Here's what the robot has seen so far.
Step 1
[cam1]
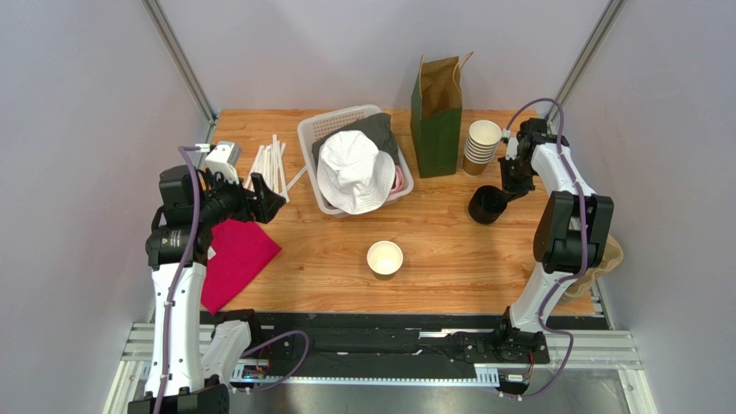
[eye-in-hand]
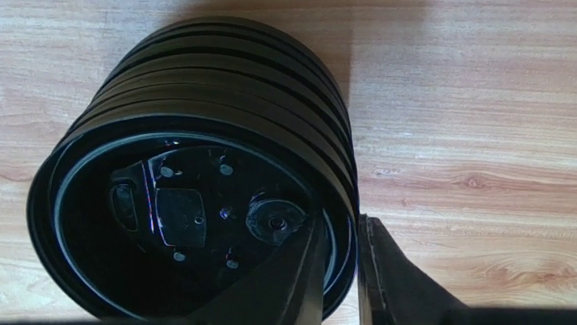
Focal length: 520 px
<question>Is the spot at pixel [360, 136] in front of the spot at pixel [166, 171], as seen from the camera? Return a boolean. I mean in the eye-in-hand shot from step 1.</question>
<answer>false</answer>
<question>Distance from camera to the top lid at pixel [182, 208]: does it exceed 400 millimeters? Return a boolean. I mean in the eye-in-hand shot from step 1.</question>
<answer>false</answer>
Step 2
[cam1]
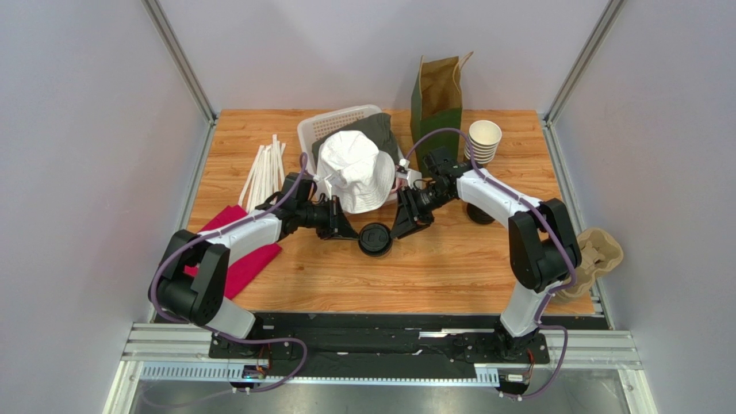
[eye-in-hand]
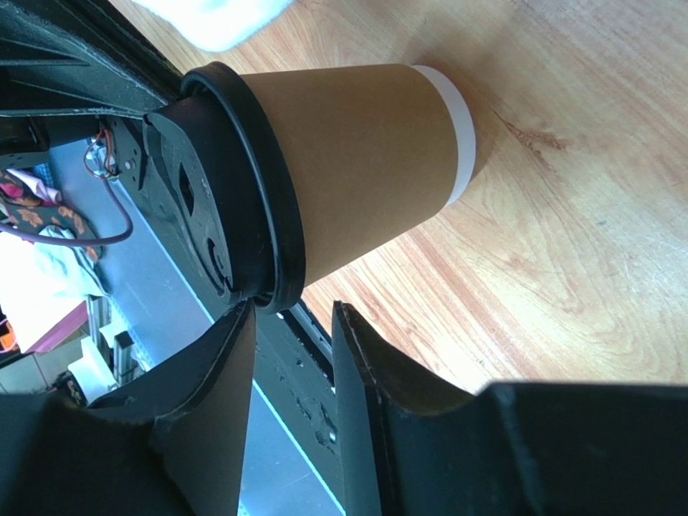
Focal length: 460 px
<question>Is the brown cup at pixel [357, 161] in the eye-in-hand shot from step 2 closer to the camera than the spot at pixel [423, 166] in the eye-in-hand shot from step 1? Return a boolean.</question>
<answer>true</answer>
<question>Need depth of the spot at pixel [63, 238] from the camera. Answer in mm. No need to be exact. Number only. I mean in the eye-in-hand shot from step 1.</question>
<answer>153</answer>
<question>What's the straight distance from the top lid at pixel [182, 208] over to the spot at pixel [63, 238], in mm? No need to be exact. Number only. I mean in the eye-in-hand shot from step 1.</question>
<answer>33</answer>
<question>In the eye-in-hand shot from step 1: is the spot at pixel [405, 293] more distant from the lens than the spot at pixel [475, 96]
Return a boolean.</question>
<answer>false</answer>
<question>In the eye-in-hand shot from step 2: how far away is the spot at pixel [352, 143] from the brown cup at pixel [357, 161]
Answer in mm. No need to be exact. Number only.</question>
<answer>6</answer>
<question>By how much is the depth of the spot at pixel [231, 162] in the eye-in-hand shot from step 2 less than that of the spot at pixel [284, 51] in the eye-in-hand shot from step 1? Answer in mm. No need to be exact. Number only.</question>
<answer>50</answer>
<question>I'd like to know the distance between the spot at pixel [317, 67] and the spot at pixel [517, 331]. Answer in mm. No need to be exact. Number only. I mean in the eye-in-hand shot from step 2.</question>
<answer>162</answer>
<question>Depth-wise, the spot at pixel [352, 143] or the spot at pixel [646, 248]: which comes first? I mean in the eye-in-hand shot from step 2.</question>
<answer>spot at pixel [352, 143]</answer>
